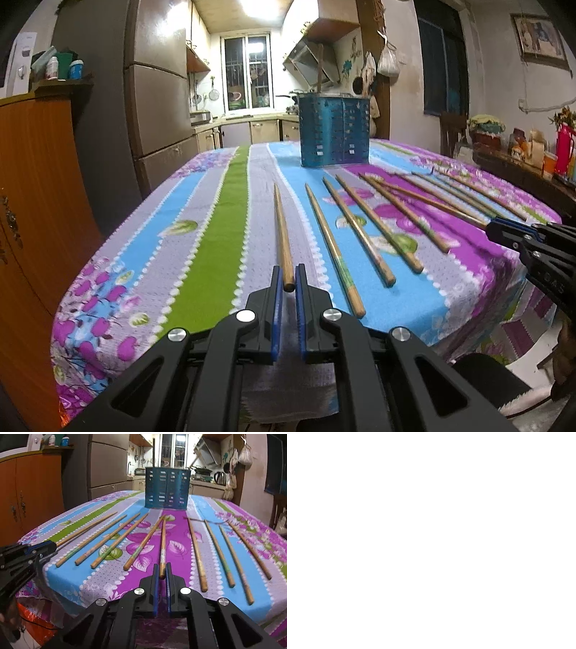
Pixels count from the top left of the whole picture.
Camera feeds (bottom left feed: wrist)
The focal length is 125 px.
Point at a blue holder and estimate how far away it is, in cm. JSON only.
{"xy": [168, 489], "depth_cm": 37.9}
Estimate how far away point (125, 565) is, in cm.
15.2
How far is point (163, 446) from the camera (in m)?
2.898
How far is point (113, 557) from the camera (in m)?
0.171
